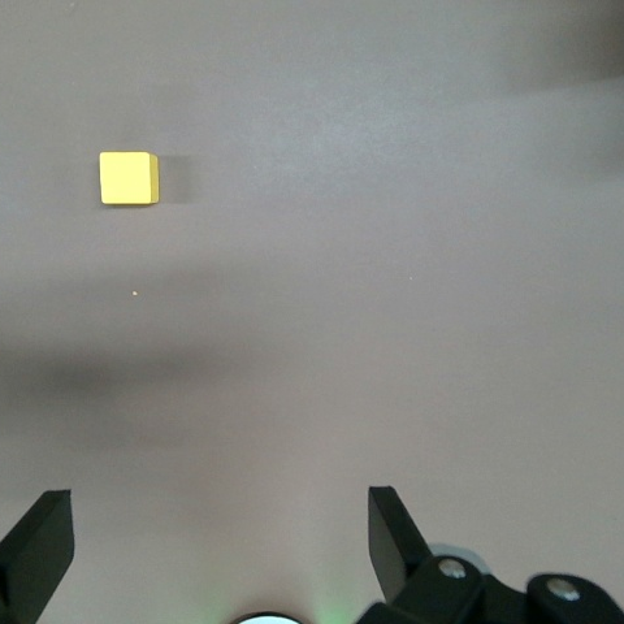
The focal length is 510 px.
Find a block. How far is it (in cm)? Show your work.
Position in the image: (128, 172)
Edges: (100, 178), (157, 178)
Size in the image = 157 − 100 = 57 px
Real size ≈ 5.5 cm
Depth = focal length × real size ÷ size in the image = 510 × 5.5 ÷ 57 = 49.2 cm
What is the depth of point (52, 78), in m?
0.522
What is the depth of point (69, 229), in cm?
55.8
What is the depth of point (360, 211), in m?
0.549
